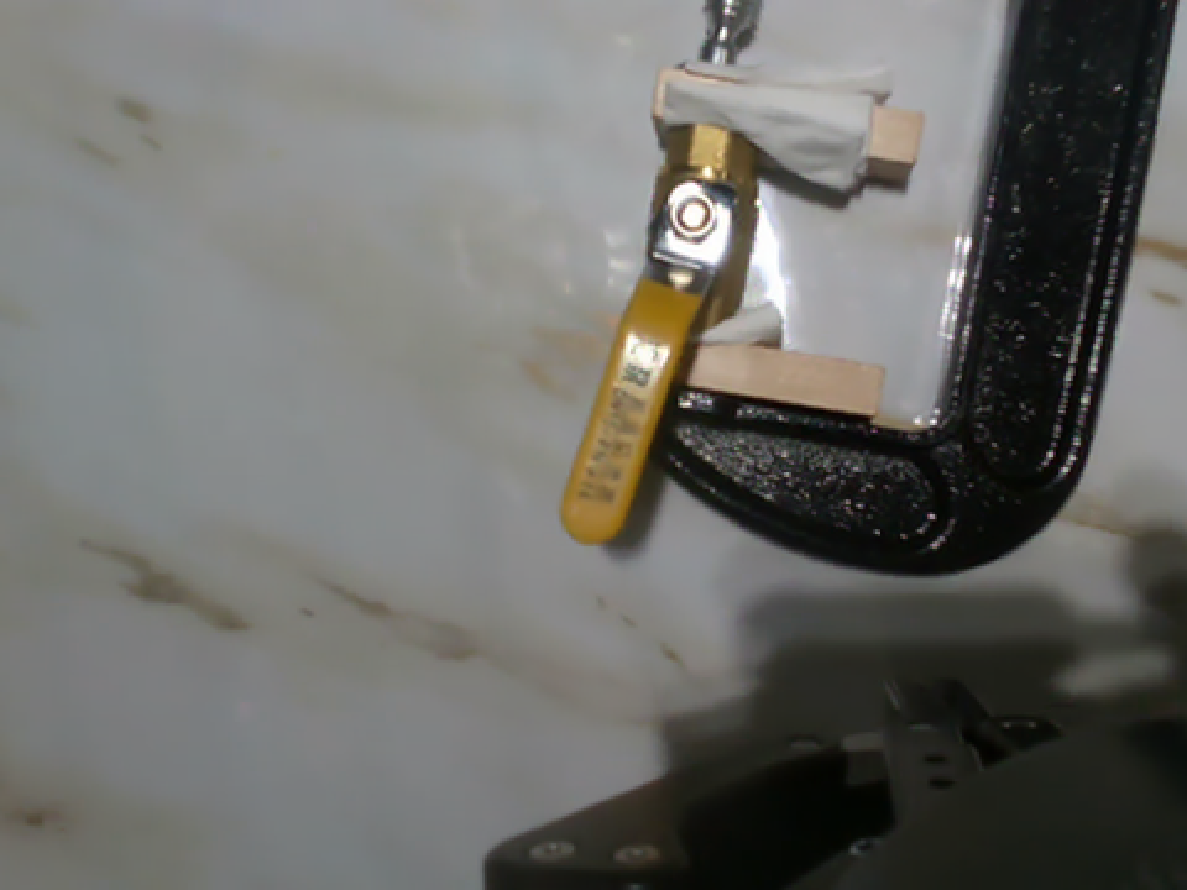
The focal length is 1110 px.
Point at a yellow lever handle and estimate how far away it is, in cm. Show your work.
Pixel: (631, 414)
Edge pixels: (583, 543), (669, 285)
Span in pixels = √((669 - 583)² + (543 - 285)²) = 272 px
True span ≈ 6.9 cm
Distance = focal length × true span / span in pixels = 1110 × 6.9 / 272 = 28.2 cm
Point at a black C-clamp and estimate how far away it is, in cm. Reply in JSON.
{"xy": [1057, 297], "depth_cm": 32.5}
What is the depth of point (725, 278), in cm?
31.5
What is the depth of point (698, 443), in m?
0.33
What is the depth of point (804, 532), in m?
0.33
